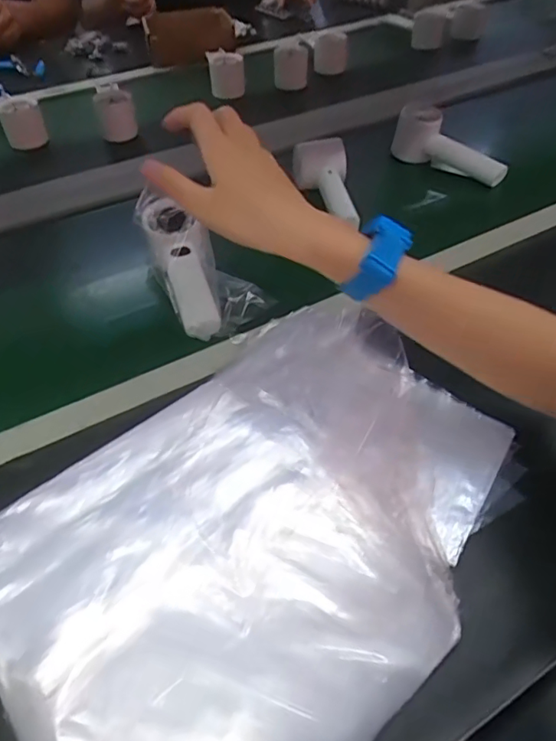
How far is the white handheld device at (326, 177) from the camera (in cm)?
63.0
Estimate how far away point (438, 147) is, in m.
0.682
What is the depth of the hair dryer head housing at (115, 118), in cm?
76.5
